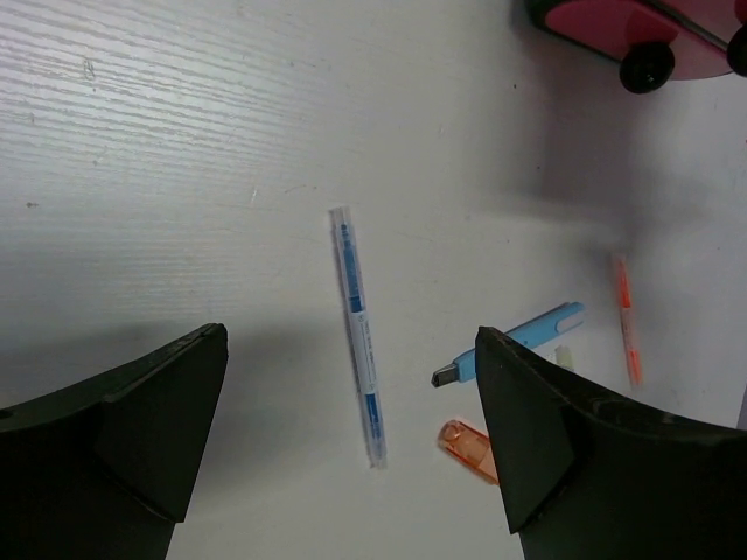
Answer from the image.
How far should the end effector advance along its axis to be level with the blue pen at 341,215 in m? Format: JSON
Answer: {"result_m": 0.089}
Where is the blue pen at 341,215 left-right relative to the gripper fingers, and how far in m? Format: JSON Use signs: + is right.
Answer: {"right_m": -0.007}
